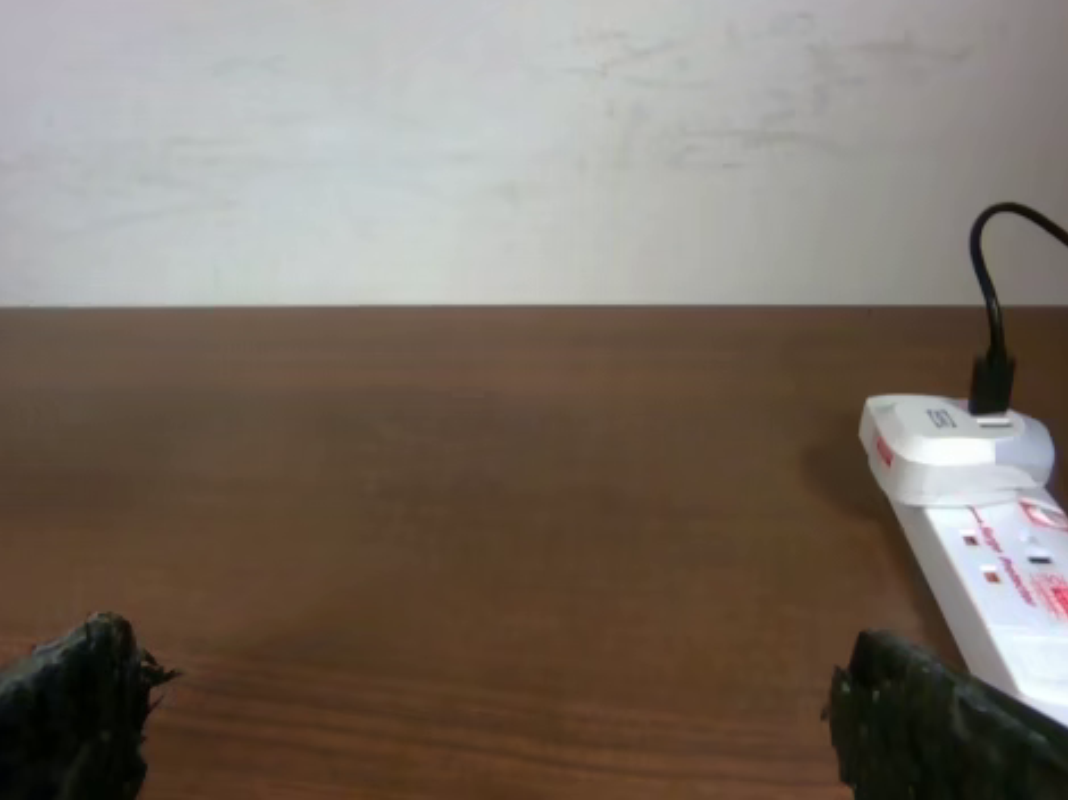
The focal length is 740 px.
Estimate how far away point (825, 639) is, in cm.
30.6
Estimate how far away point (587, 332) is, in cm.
57.7
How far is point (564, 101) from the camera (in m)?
0.55
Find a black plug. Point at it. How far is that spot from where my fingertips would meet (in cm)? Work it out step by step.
Where the fingertips would meet: at (496, 659), depth ≈ 9.5 cm
Black plug: at (991, 387), depth ≈ 33.3 cm
Forward = object depth − fingertip depth = 33.3 − 9.5 = 23.8 cm
Right of the fingertips ≈ 22.5 cm
Down from the fingertips ≈ -3.5 cm
Total distance = √(forward² + right² + down²) = √(23.8² + 22.5² + (-3.5)²) = 32.9 cm
